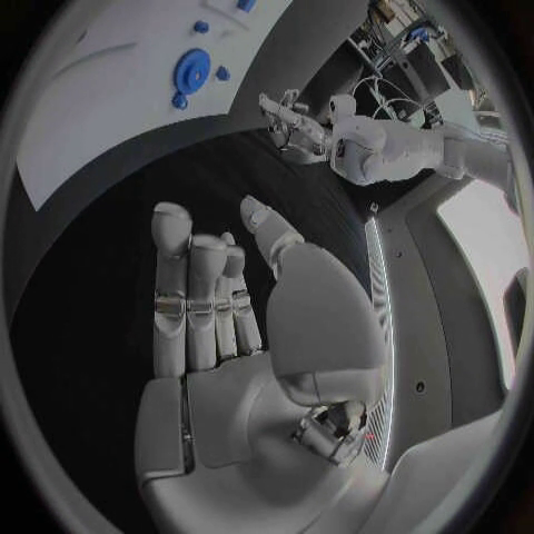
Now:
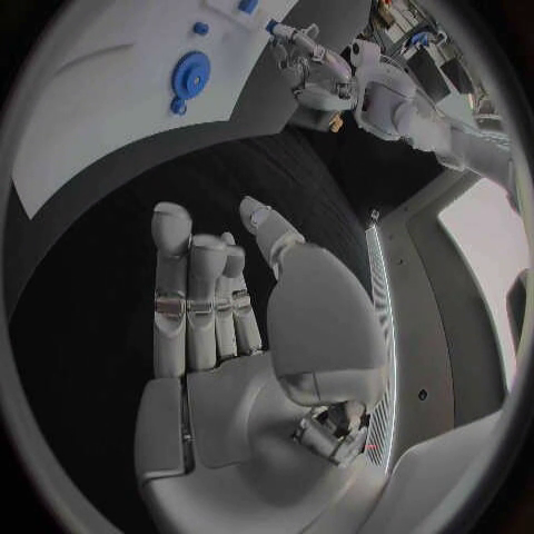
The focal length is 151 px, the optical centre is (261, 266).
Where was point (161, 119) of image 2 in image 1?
[163, 114]
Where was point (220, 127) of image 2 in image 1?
[221, 120]
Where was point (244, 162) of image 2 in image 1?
[243, 156]
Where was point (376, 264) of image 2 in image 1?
[375, 257]
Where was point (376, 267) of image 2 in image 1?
[375, 261]
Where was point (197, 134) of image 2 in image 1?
[198, 127]
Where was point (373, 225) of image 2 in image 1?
[372, 217]
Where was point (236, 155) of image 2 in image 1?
[236, 148]
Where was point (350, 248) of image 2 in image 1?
[350, 241]
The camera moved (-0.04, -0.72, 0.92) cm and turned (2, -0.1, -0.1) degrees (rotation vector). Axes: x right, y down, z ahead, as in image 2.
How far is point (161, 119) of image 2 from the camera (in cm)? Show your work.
In image 1: (163, 114)
Lens distortion: too large to triangulate
Estimated depth ≈ 15.1 cm
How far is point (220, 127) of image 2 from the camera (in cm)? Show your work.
In image 1: (221, 120)
Lens distortion: too large to triangulate
Estimated depth ≈ 29.3 cm
